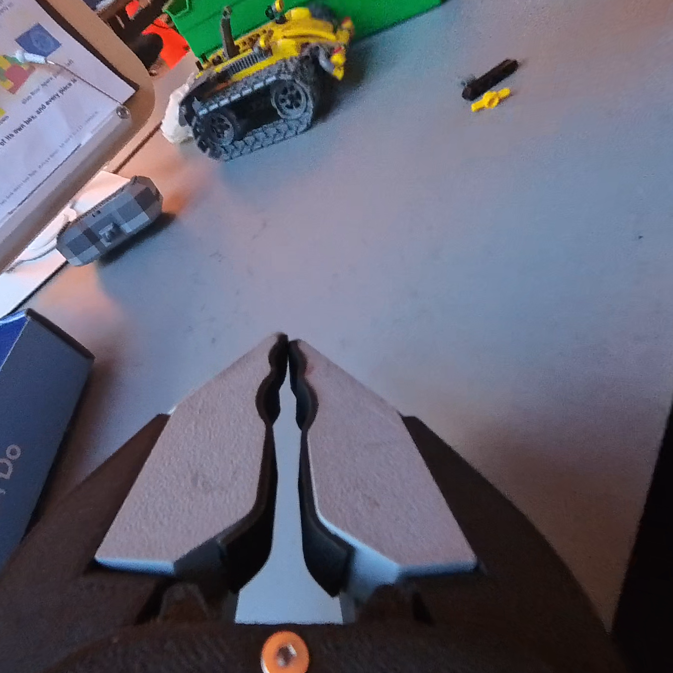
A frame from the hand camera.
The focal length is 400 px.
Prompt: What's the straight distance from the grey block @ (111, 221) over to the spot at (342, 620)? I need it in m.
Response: Looks like 0.365 m.

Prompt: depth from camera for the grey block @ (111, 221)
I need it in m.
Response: It's roughly 0.354 m from the lens.

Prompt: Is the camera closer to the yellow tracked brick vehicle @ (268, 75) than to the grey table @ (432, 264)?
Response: No

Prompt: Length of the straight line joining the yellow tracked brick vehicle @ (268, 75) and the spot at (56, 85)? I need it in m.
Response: I get 0.203 m.

